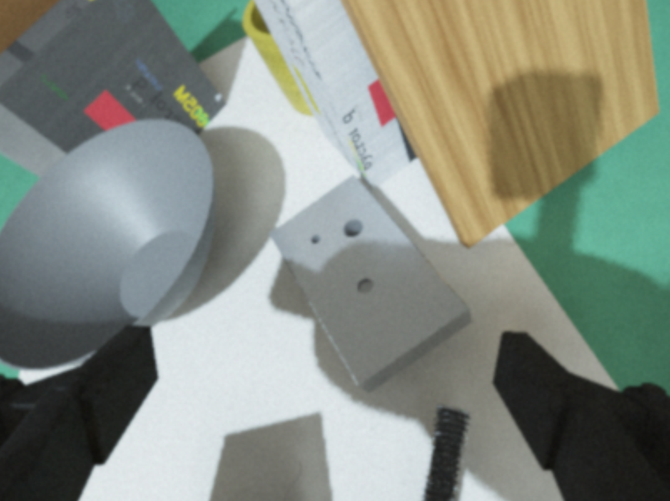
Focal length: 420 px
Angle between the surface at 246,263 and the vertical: 90°
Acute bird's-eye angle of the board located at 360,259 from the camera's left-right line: 60°
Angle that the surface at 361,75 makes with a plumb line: 0°
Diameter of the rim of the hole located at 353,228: 0.009m
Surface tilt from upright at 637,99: 25°
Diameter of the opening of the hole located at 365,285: 0.007m
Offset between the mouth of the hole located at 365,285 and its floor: 0.003m
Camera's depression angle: 55°
